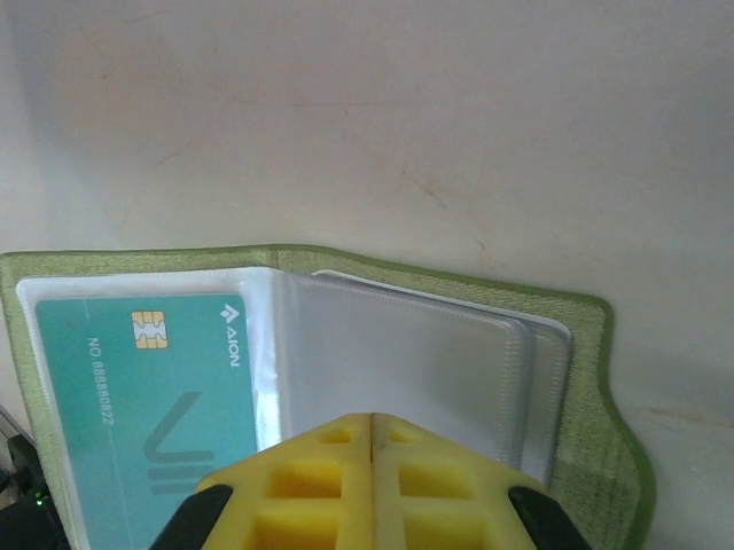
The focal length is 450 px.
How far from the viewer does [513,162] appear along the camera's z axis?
8.9 centimetres

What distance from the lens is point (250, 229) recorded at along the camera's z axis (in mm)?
143

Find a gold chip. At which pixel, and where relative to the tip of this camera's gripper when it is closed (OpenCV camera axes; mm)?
[149, 330], offset (-59, -19, 26)

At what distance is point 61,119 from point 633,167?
23.3 cm

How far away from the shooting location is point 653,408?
84 mm

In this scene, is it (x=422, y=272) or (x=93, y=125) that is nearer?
(x=422, y=272)

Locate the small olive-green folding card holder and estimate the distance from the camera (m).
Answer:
[596, 379], 0.089 m

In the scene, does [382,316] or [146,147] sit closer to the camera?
[382,316]

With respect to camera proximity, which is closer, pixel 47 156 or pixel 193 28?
pixel 193 28

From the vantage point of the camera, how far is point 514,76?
0.085 meters

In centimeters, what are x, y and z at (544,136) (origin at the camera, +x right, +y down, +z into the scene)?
(3.4, -2.6, 8.5)

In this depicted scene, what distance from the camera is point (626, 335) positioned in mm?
84

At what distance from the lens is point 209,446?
0.132m

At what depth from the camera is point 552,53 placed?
0.080 m

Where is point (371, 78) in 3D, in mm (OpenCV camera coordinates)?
(1, -46, 104)

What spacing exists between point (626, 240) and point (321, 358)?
0.288ft

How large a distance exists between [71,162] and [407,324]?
0.621 ft

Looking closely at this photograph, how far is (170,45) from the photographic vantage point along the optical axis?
0.477 ft

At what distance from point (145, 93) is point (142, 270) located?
0.266ft
